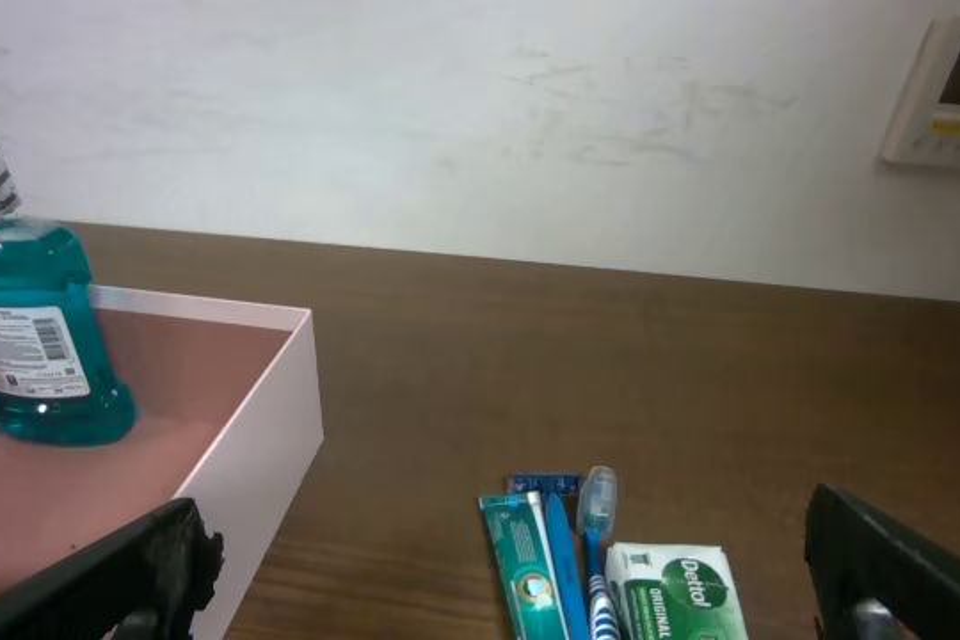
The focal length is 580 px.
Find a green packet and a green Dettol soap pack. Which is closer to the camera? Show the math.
Green packet: pixel (512, 512), depth ≈ 30.5 cm
Green Dettol soap pack: pixel (671, 578), depth ≈ 25.1 cm
Comparison: 25.1 < 30.5
Answer: green Dettol soap pack
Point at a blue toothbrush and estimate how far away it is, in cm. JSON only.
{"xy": [600, 489], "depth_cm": 30.6}
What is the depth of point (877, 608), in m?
0.079
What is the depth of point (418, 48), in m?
0.542
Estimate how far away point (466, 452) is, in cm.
36.0
